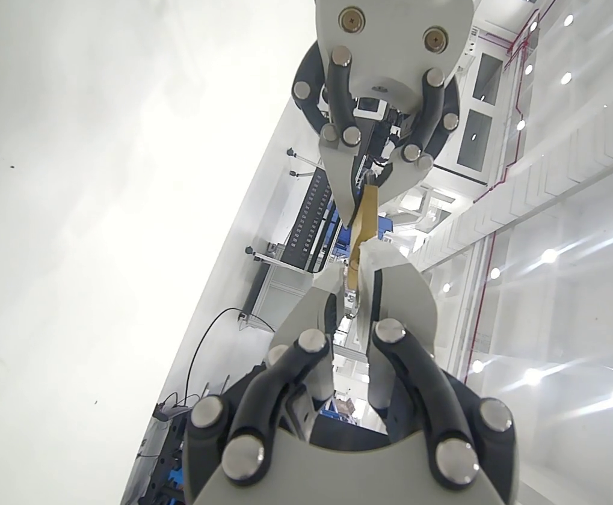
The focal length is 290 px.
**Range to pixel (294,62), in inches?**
21.4 in

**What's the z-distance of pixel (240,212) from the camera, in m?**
2.470 m

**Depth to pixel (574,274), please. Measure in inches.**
101.2 in

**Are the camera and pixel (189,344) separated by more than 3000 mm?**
no

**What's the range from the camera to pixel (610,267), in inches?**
87.1 in

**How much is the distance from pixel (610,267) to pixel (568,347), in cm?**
84.3 cm

